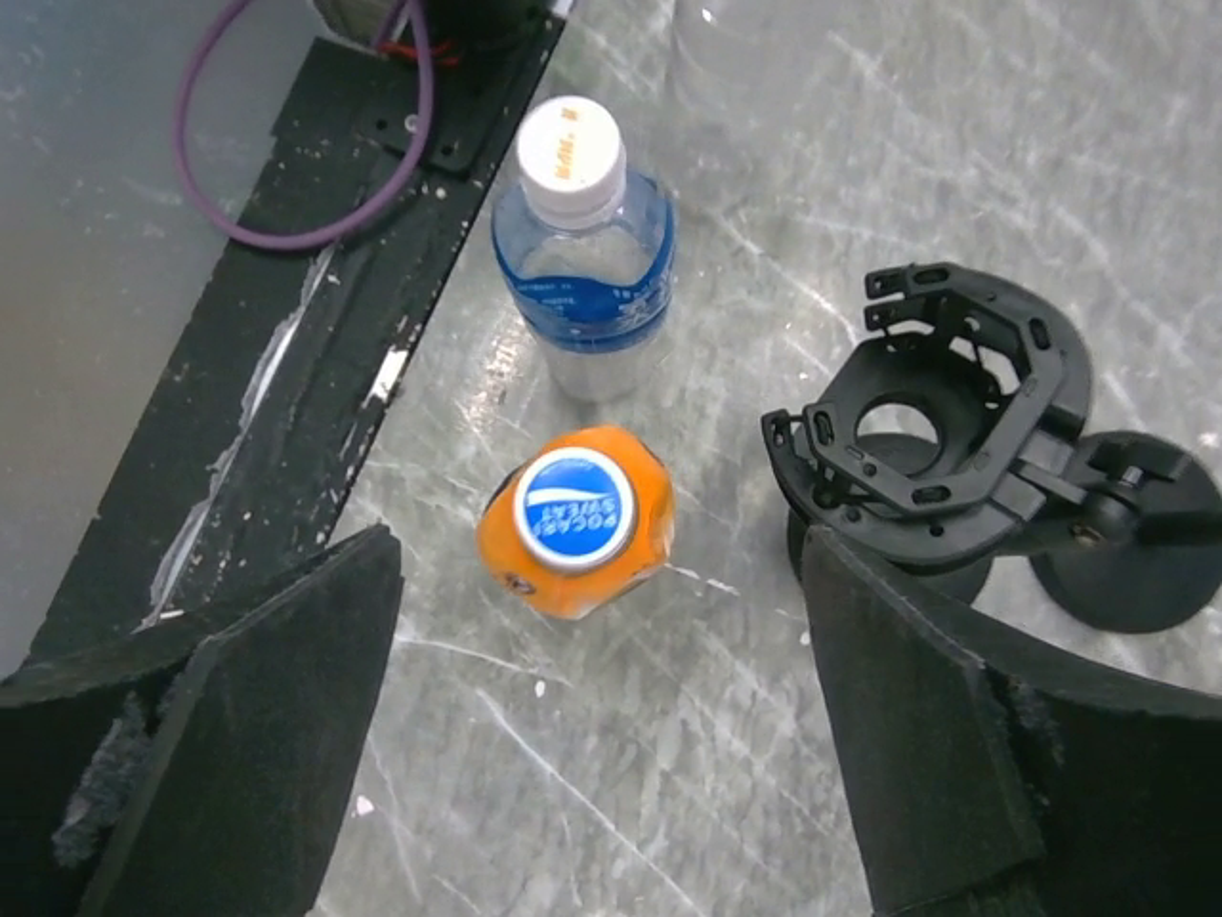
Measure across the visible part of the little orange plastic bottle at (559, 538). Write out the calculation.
Actual size ≈ 5.9 cm
Endpoints: (503, 581), (659, 464)
Size in pixels = √((659 - 503)² + (581 - 464)²) = 195 px
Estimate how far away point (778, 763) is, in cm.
39.0
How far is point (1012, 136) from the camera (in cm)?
44.0
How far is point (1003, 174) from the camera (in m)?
0.436
